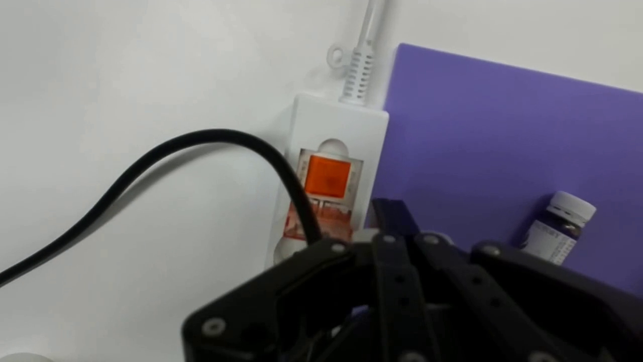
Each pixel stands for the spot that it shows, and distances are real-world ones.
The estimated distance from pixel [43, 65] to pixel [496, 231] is 287 millimetres.
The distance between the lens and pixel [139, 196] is 226 millimetres.
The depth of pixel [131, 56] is 209 millimetres.
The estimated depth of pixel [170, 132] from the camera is 218 millimetres.
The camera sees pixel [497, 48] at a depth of 211 millimetres.
